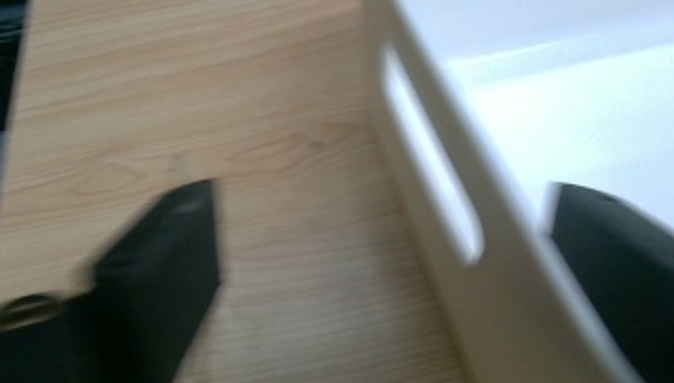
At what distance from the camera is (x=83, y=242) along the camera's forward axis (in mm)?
187

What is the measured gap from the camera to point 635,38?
235 millimetres

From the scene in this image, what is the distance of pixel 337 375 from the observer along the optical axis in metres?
0.15

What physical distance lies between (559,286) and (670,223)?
136 mm

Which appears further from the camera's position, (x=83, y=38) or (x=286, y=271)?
(x=83, y=38)

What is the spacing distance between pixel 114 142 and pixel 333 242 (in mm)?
117

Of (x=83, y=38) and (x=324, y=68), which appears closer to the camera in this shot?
(x=324, y=68)

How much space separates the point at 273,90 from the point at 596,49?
166mm

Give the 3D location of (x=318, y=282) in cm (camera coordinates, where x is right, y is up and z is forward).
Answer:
(-0.7, -3.4, 17.2)

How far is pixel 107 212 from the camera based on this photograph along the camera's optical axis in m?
0.19

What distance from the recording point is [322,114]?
21.7 centimetres

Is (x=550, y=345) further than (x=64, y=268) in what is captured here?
No

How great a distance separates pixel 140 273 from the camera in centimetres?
6.4

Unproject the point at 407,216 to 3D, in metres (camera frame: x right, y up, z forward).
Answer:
(0.028, -0.010, 0.185)

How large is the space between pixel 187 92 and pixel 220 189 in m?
0.06

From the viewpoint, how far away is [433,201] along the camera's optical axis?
15.8 centimetres

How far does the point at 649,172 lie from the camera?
19.2cm
